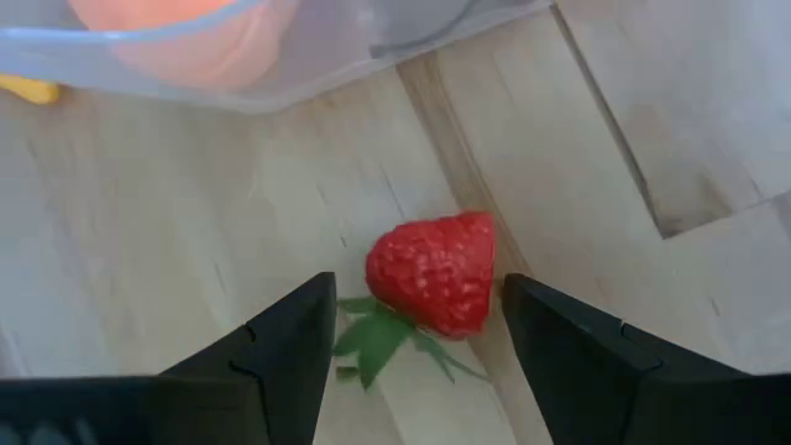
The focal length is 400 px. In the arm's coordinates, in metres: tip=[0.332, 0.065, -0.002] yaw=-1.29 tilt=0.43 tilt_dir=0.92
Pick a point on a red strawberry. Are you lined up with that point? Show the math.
Red strawberry: at (431, 272)
Spot straight below the gripper: (433, 290)
Gap right in the image: about 0.002 m
Gap up in the image: about 0.006 m
Image right, in the arm's axes = (cos(yaw), sin(yaw)) = (cos(-1.29), sin(-1.29)) = (0.277, -0.961)
Image up, in the arm's axes = (-sin(yaw), cos(yaw)) = (0.961, 0.277)
Move = gap right * image right + gap up * image up = 0.002 * (0.277, -0.961) + 0.006 * (0.961, 0.277) = (0.006, 0.000) m
Target = tip + move = (0.332, 0.065) + (0.006, 0.000) = (0.338, 0.065) m
Distance to move = sqrt(0.006^2 + 0.000^2) = 0.006 m
Lined up (within 0.02 m)? 0.006 < 0.02, so yes
